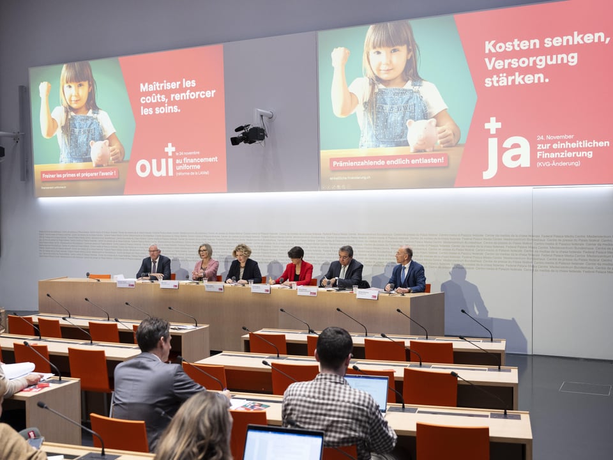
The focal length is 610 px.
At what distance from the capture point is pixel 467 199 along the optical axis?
330 inches

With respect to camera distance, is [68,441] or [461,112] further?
[461,112]

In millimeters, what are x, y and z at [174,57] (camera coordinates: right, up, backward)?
(-2211, 2883, -10180)

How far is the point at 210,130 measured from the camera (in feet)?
32.5

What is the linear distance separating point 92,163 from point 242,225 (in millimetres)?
3191

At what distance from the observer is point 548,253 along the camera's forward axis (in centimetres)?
792

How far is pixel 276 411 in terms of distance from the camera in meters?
3.49

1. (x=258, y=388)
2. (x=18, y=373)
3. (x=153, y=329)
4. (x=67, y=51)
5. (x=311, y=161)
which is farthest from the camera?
(x=67, y=51)

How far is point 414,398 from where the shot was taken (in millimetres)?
4184

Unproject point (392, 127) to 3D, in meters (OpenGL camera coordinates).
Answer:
(1.21, 1.45, -8.62)

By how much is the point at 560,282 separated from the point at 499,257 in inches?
32.3

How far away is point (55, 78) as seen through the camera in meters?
11.3

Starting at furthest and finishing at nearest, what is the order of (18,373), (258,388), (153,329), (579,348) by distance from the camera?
(579,348), (258,388), (18,373), (153,329)

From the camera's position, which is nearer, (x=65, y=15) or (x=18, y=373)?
(x=18, y=373)

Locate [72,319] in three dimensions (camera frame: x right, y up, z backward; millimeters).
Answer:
(-2737, -1049, -7133)

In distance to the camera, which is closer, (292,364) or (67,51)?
(292,364)

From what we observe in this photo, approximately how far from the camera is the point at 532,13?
25.4ft

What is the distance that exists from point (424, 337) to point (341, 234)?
11.9ft

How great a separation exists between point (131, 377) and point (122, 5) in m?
9.41

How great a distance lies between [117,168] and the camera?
35.2 feet

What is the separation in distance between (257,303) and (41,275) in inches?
245

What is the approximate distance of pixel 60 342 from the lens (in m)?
5.88

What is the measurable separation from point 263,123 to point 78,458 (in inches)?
285
